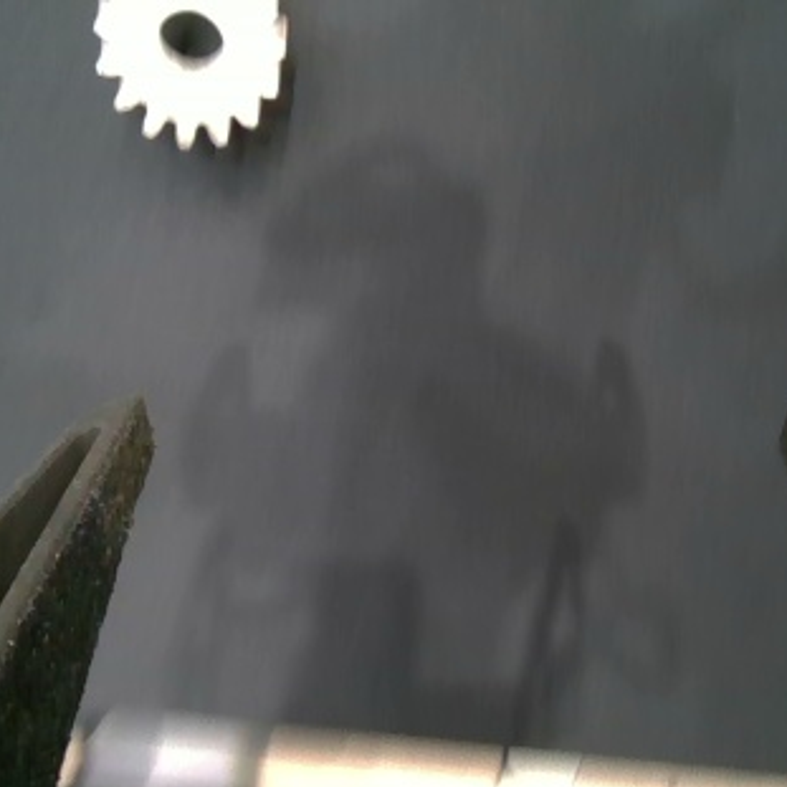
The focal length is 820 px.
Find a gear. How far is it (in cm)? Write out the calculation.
Pixel: (191, 54)
Edges: (102, 74), (279, 74)
Apparent size = 279 − 102 = 177 px
Actual size ≈ 4.0 cm
Depth = focal length × actual size / apparent size = 820 × 4.0 / 177 = 18.5 cm
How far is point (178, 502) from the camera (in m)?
0.242
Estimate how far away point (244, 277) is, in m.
0.223
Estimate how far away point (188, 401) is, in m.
0.233
